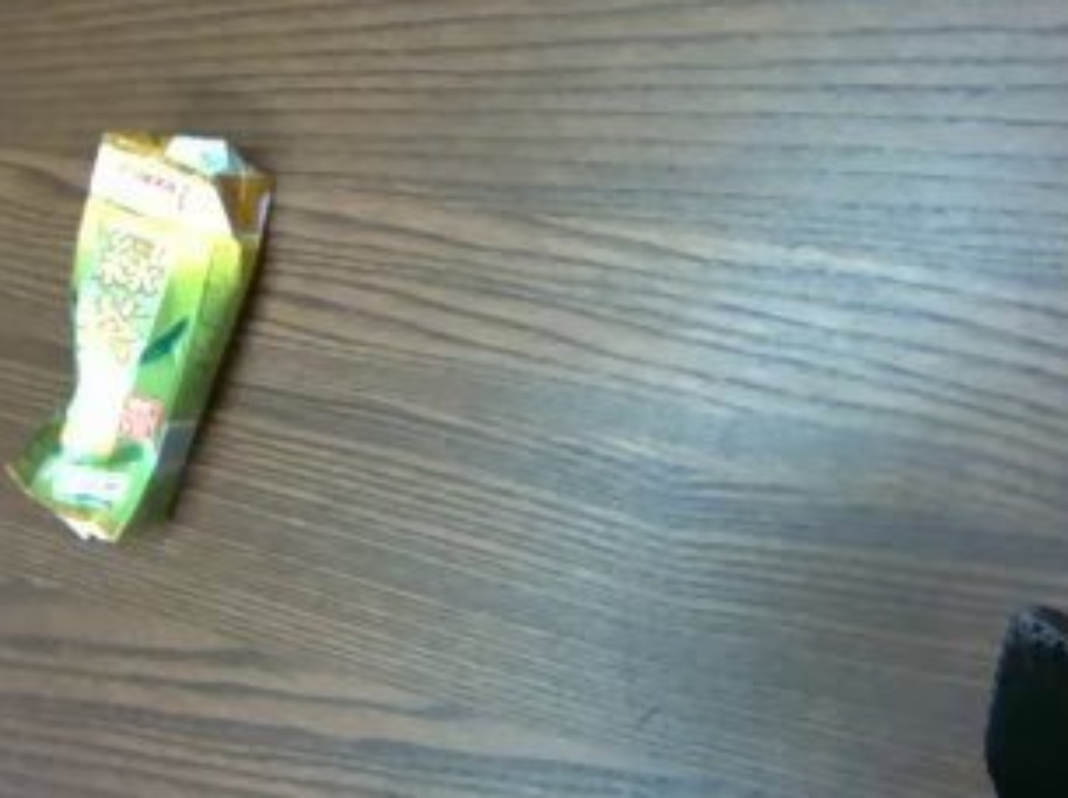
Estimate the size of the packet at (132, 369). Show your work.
True size ≈ 14.1 cm
Edge pixels: (86, 538), (197, 136)
Size in the image = sqrt((197 - 86)^2 + (538 - 136)^2) = 417 px
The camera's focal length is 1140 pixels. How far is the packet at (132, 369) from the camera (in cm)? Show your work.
Distance = focal length * true size / size in the image = 1140 * 14.1 / 417 = 38.5 cm
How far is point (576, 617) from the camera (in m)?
0.360
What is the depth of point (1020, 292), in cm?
32.8
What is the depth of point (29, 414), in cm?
44.1
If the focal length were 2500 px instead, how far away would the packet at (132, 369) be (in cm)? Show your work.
Distance = focal length * true size / size in the image = 2500 * 14.1 / 417 = 84.5 cm
